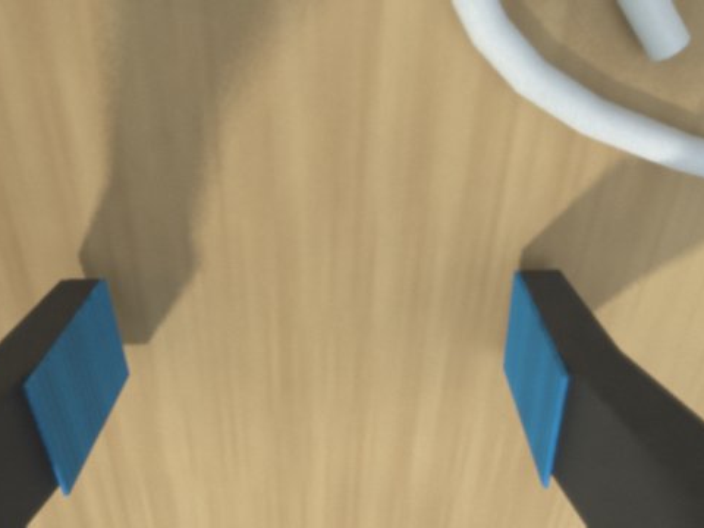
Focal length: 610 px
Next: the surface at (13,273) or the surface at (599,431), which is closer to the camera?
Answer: surface at (599,431)
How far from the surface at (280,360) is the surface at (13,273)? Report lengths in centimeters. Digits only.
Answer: 5.5
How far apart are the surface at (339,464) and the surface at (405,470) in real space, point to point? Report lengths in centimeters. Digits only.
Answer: 1.6
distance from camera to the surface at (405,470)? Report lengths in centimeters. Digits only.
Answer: 14.8
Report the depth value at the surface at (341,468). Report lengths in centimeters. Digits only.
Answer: 14.8
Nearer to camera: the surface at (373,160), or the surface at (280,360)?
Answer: surface at (373,160)
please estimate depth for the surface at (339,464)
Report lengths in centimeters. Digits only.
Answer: 14.7
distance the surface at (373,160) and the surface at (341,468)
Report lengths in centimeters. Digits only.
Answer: 7.9
